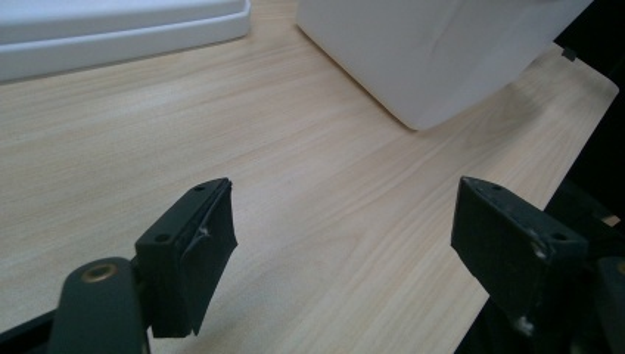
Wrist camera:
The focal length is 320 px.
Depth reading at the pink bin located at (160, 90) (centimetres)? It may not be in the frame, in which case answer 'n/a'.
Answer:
n/a
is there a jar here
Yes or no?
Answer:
no
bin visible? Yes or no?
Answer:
yes
